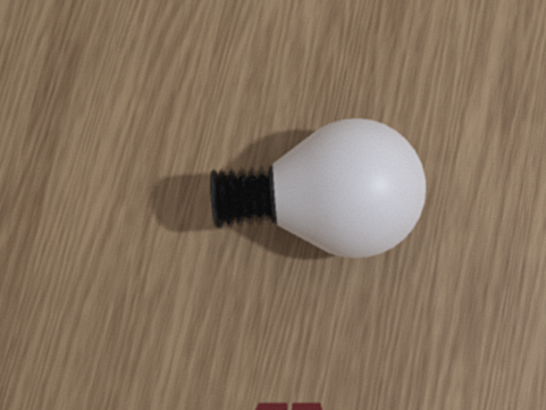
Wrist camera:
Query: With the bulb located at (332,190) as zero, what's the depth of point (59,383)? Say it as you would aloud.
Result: Forty-seven millimetres.
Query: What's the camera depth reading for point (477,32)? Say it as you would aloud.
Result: Three hundred eighty-two millimetres.
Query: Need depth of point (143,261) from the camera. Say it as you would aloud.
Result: Three hundred seventy millimetres.
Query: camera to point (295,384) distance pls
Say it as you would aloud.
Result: Three hundred fifty-eight millimetres.
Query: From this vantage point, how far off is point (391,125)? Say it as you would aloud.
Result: Three hundred seventy-six millimetres.
